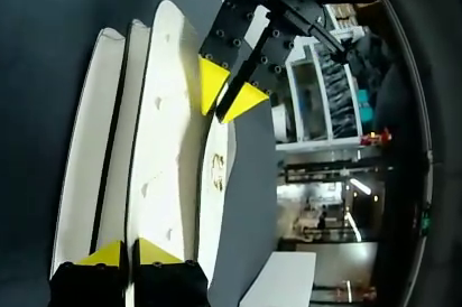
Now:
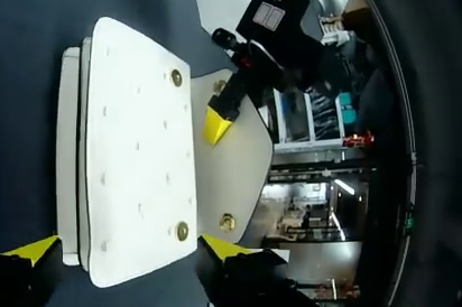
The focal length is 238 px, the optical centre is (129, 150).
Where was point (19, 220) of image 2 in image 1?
[44, 235]
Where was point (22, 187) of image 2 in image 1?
[48, 195]
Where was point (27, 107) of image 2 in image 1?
[53, 95]
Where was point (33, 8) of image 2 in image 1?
out of view
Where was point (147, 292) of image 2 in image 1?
hidden
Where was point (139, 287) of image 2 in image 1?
hidden
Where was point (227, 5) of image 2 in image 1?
out of view
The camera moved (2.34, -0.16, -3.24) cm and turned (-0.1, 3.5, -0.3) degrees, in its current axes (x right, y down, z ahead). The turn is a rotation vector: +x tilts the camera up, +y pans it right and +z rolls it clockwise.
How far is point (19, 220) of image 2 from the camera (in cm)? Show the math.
In image 1: (44, 235)
Lens distortion: too large to triangulate
Depth ≈ 16.1 cm
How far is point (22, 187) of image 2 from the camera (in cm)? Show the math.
In image 1: (48, 195)
Lens distortion: too large to triangulate
Depth ≈ 16.6 cm
